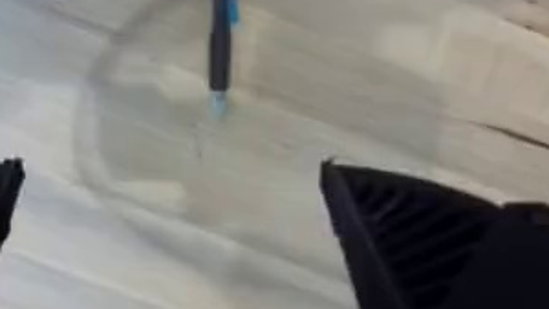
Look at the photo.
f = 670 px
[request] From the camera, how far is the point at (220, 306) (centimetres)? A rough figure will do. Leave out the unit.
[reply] 43
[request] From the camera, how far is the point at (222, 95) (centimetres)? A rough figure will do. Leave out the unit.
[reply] 39
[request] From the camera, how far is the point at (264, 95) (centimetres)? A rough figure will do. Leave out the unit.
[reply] 40
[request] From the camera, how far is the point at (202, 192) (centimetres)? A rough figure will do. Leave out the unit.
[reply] 41
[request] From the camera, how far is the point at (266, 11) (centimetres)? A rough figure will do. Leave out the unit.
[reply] 38
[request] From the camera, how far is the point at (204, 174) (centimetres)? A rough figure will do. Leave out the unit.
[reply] 40
